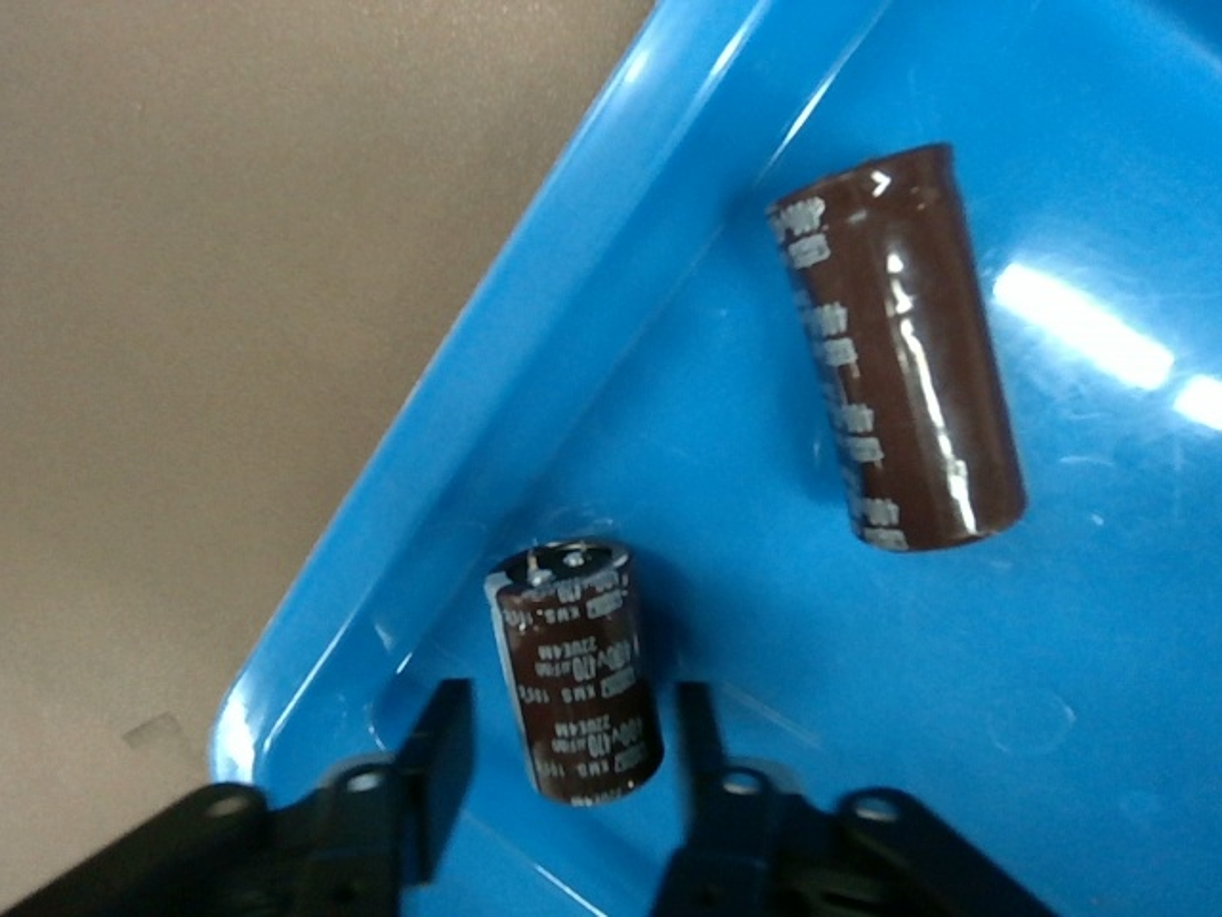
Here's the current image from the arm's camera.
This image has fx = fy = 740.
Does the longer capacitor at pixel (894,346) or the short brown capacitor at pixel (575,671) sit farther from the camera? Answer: My answer is the short brown capacitor.
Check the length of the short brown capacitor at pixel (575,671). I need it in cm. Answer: Around 4.9 centimetres long.
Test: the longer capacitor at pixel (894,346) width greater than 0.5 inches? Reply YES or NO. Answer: YES
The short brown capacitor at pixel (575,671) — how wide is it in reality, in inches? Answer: About 1.0 inches.
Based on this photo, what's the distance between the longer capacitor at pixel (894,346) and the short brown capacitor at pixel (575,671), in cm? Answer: Best guess: 7.7 centimetres.
